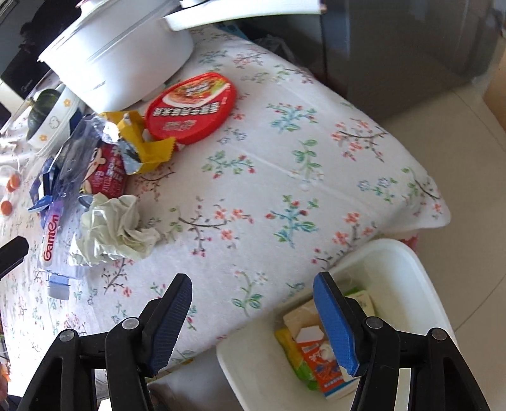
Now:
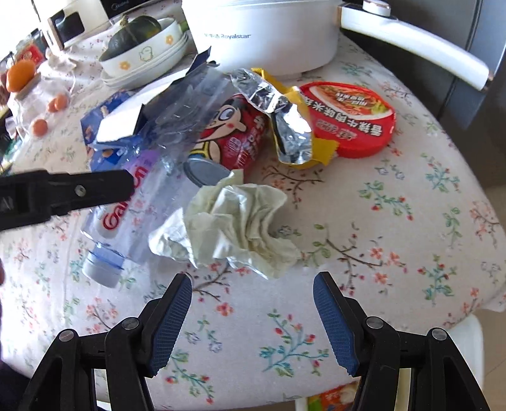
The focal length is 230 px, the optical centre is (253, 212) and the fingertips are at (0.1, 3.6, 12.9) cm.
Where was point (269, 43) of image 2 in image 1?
[122, 80]
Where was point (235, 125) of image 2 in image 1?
[98, 162]
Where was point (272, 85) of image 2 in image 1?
[111, 122]
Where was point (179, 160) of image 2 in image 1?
[76, 199]
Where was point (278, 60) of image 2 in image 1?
[136, 86]
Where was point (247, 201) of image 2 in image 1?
[106, 212]
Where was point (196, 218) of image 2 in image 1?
[83, 235]
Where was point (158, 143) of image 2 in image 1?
[61, 194]
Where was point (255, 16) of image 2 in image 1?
[102, 66]
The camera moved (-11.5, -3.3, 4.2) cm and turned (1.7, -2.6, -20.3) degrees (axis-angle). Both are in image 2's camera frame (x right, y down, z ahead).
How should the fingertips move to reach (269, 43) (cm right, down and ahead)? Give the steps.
Match in image 1: (122, 80)
Lens distortion: too large to triangulate
Estimated depth ≈ 21.1 cm
Right of the camera ≈ 1.9 cm
Down from the camera ≈ -19.3 cm
From the fingertips = (right, down, depth) - fingertips = (1.9, -19.3, 21.1) - (0.1, 3.6, 12.9) = (1.8, -22.9, 8.2) cm
Between the fingers? no
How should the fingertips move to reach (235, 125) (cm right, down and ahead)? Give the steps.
Match in image 1: (98, 162)
Lens distortion: too large to triangulate
Estimated depth ≈ 16.8 cm
Right of the camera ≈ -1.3 cm
Down from the camera ≈ -6.7 cm
From the fingertips = (right, down, depth) - fingertips = (-1.3, -6.7, 16.8) - (0.1, 3.6, 12.9) = (-1.4, -10.3, 3.9) cm
Between the fingers? no
